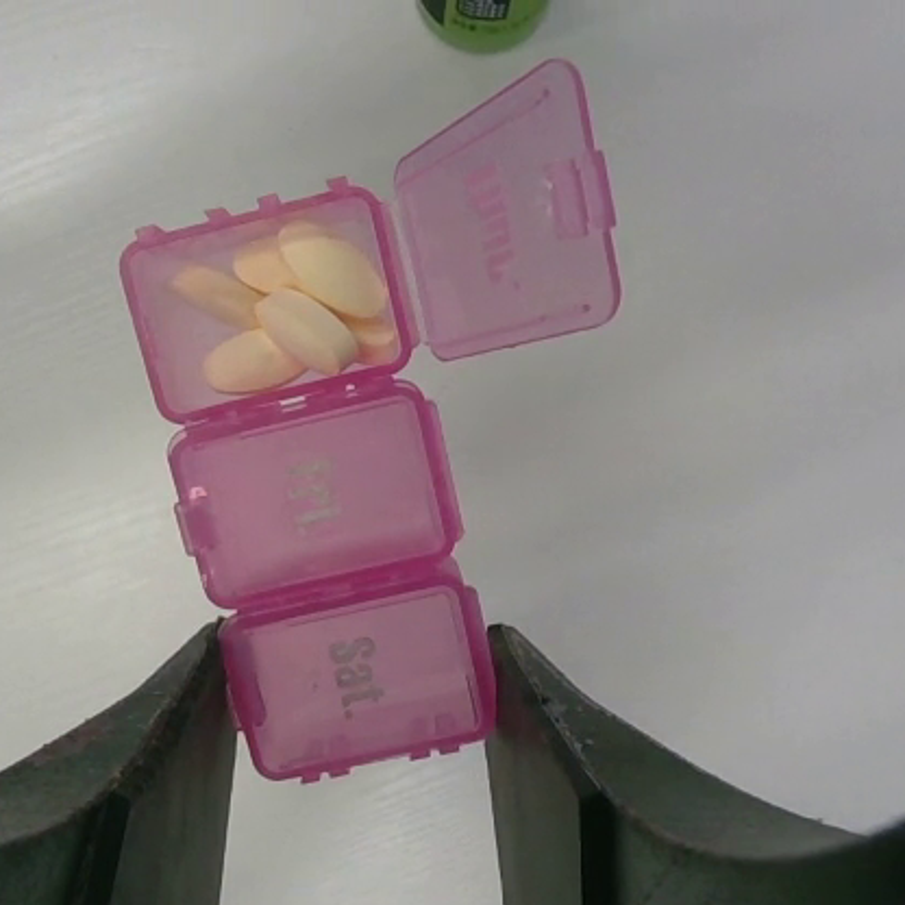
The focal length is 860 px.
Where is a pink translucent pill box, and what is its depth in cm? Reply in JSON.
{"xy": [318, 521], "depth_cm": 12.3}
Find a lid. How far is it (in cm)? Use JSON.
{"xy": [484, 288], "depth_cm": 12.9}
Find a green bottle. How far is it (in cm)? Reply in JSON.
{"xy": [479, 33], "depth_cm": 29.2}
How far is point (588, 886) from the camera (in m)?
0.07
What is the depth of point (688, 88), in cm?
30.5
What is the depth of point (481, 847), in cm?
30.3
